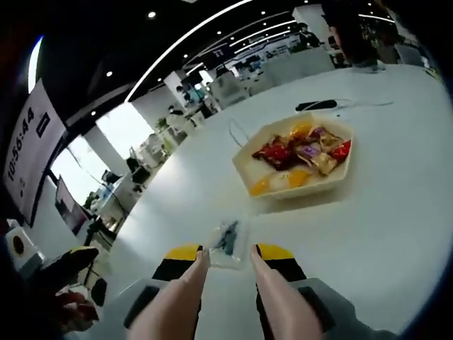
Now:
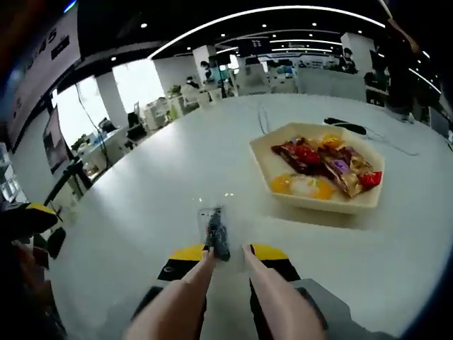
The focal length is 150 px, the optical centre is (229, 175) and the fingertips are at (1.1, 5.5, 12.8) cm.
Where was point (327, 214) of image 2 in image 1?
[308, 196]
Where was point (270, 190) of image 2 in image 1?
[251, 195]
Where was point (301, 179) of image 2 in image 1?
[275, 176]
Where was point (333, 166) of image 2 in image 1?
[303, 153]
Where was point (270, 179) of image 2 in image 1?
[251, 185]
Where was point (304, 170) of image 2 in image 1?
[280, 166]
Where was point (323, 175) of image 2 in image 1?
[298, 163]
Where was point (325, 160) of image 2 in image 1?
[297, 150]
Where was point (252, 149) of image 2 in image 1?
[234, 164]
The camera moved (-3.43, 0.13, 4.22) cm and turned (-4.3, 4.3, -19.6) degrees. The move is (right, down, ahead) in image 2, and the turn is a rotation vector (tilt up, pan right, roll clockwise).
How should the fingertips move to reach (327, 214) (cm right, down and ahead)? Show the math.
Same point in image 1: (308, 196)
Lens distortion: too large to triangulate
Depth ≈ 13.7 cm
Right of the camera ≈ 10.9 cm
Down from the camera ≈ 4.3 cm
Offset = (right, down, depth) − fingertips = (10.9, 4.3, 13.7) − (1.1, 5.5, 12.8) = (9.8, -1.2, 0.9) cm
Would the fingertips close on that exact spot? no
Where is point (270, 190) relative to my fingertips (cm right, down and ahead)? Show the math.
Same point in image 1: (251, 195)
Lens distortion: small
Corrected for the turn = (251, 195) rotated by (4.3, -4.3, 19.6) degrees = (234, 188)
Shift in x = 234 − 270 = -36 px
Pixels from centre = 234 − 229 = 5 px
Depth = (focal length × move right − pixels from centre × move ahead) ÷ shift = (150 × (-3.43) − 5 × 4.22) ÷ (-36) = (-514.5 − 21.1) ÷ (-36) = -535.6 ÷ (-36) = 14.9 cm
Right of the camera = (x − centre x) × depth ÷ focal length = (270 − 229) × 14.9 ÷ 150 = 4.1 cm
Down from the camera = (y − centre y) × depth ÷ focal length = (190 − 175) × 14.9 ÷ 150 = 1.5 cm
Offset = (right, down, depth) − fingertips = (4.1, 1.5, 14.9) − (1.1, 5.5, 12.8) = (3.0, -4.0, 2.1) cm
Would the fingertips close on that exact spot? no
